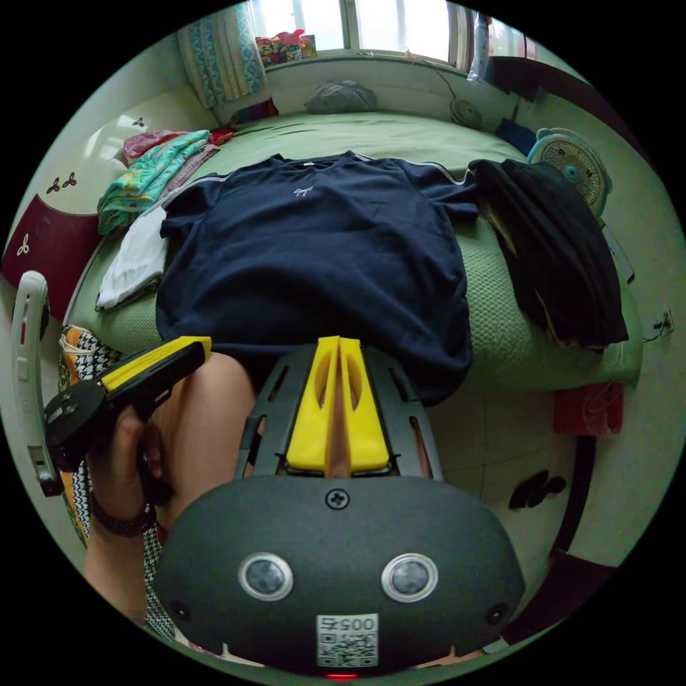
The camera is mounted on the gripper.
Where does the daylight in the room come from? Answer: the window at the back
distance from the green bed at 499,321 to the dark blue t-shirt at 314,250? Report lengths in centimetres. Answer: 26.1 centimetres
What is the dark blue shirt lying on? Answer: the green bed
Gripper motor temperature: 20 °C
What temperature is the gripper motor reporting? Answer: 20 °C
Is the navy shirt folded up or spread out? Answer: spread out
what is distance of the point at 430,368 to the camera
Report lengths in centimetres. Answer: 19.6 centimetres
